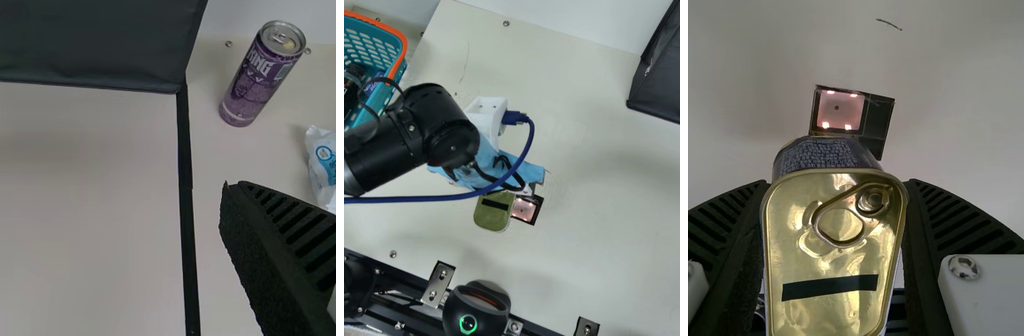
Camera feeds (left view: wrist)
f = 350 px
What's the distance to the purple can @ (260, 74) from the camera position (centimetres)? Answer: 41.9 centimetres
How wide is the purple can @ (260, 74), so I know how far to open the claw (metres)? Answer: 0.056 metres
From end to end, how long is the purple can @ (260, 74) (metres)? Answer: 0.157 metres
